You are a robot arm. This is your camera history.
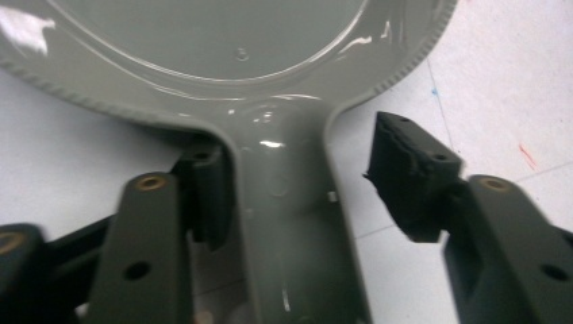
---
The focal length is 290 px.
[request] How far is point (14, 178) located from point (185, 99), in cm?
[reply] 5.6 cm
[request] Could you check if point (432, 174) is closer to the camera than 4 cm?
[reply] no
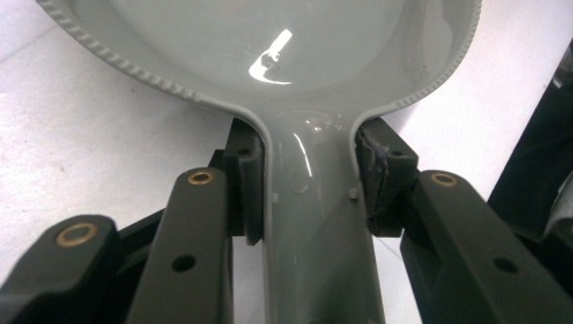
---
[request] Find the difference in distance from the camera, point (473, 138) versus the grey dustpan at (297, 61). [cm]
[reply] 4.4 cm
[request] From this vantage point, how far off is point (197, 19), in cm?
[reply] 10.7 cm
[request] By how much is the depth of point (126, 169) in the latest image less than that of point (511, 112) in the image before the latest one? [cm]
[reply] 2.8 cm
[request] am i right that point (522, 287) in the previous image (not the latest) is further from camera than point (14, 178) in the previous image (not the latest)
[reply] no
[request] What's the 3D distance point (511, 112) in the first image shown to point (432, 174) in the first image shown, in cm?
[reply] 10.2 cm
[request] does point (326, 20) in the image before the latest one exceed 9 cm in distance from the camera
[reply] yes
